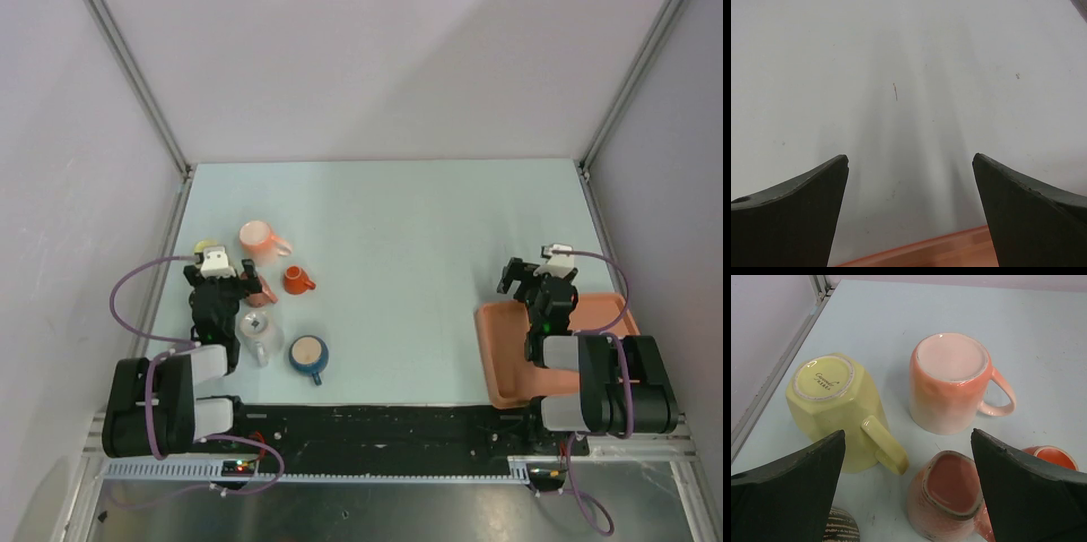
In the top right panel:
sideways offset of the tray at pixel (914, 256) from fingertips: Right: 0.004 m.
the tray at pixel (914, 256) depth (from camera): 0.161 m.
